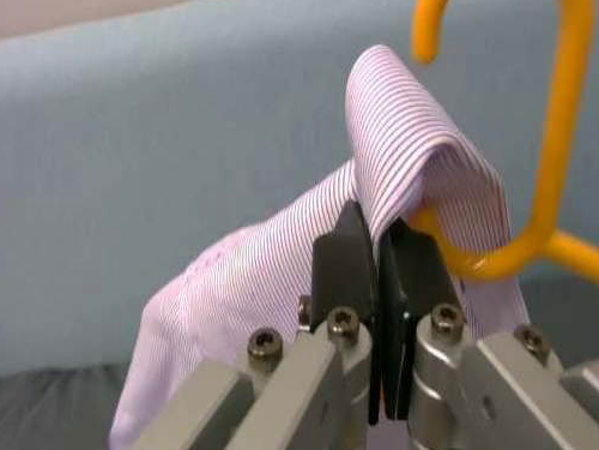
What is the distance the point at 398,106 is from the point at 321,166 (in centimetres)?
39.8

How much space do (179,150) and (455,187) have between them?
0.447m

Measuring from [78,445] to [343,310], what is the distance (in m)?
0.577

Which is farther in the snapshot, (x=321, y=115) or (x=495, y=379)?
(x=321, y=115)

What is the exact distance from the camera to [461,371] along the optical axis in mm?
85

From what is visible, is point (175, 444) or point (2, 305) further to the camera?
point (2, 305)

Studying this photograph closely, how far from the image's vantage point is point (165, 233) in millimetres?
577

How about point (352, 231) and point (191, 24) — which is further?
point (191, 24)

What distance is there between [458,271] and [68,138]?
0.524m

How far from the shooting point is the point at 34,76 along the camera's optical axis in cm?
50.3

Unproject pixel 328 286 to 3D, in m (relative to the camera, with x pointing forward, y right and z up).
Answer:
(0.107, 0.008, -0.013)

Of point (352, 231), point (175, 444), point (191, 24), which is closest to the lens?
point (175, 444)

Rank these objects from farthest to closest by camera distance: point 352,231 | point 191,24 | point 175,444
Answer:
point 191,24 → point 352,231 → point 175,444

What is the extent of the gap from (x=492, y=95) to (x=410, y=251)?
0.475m

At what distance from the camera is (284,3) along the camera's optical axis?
1.580 ft

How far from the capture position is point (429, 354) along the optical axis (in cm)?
9.0

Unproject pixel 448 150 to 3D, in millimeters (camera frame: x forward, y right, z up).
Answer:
(124, 49, 18)

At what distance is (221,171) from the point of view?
0.536 meters

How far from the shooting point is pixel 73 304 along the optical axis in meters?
0.631

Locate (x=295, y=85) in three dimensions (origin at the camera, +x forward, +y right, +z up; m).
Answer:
(0.495, -0.004, 0.132)

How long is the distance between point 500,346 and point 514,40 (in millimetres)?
501

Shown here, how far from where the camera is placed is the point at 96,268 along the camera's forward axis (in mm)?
602

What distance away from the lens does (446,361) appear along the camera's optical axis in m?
0.088
